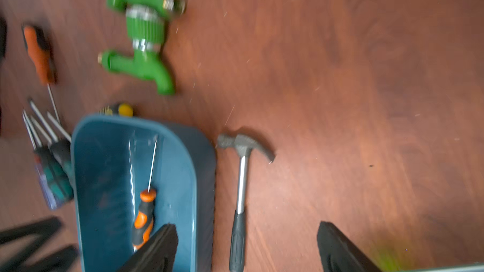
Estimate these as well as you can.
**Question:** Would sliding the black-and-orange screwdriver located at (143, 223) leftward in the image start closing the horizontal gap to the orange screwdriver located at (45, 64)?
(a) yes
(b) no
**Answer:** a

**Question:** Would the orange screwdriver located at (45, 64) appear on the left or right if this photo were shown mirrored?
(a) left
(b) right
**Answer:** b

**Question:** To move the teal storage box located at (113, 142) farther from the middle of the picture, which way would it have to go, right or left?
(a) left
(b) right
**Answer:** a

